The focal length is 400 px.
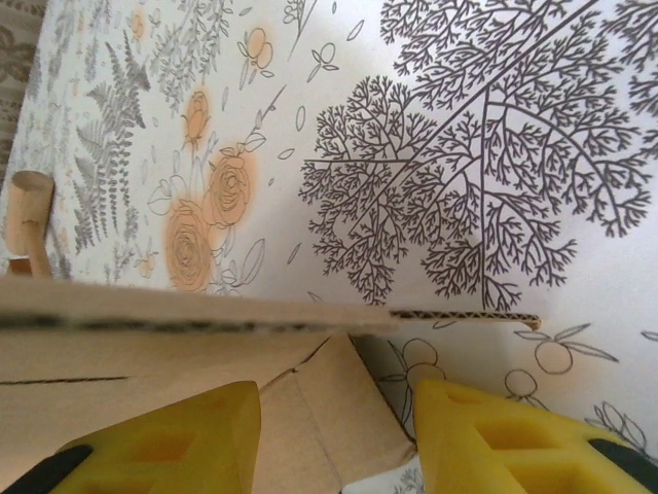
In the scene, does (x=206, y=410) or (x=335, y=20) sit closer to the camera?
(x=206, y=410)

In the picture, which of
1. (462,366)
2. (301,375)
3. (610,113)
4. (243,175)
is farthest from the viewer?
(243,175)

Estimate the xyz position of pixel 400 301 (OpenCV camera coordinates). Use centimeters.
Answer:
(1.7, 1.4, 10.2)

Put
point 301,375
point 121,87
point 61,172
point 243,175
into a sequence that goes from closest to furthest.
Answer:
point 301,375, point 243,175, point 121,87, point 61,172

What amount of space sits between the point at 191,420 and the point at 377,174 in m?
0.071

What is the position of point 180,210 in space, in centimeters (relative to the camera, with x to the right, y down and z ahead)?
(-6.8, -1.6, 17.9)

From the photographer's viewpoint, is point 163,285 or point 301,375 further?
point 163,285

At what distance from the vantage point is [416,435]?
0.091 meters

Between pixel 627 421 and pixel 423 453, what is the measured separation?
39mm

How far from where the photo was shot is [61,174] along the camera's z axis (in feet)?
1.012

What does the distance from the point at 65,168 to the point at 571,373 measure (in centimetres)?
34.3

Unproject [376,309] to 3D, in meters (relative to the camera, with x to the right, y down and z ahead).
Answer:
(0.012, 0.016, 0.104)

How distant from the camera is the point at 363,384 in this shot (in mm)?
108

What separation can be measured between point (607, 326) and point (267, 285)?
0.098 m

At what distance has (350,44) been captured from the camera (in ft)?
0.361

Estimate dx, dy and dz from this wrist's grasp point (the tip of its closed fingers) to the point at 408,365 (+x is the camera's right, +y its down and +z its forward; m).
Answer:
(0.018, -0.005, 0.008)

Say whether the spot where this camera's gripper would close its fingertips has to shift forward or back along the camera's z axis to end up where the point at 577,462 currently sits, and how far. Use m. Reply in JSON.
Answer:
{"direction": "back", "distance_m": 0.035}

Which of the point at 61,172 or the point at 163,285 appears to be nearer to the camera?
the point at 163,285

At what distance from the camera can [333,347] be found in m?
0.111

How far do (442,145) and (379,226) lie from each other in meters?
0.026

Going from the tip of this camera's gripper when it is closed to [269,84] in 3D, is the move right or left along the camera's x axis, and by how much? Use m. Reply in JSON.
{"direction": "left", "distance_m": 0.022}

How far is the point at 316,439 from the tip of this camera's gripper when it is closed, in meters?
0.029

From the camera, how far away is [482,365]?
0.289 feet

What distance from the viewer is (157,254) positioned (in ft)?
0.645

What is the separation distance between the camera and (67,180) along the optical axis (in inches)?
11.74

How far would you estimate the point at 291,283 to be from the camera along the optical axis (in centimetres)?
13.0
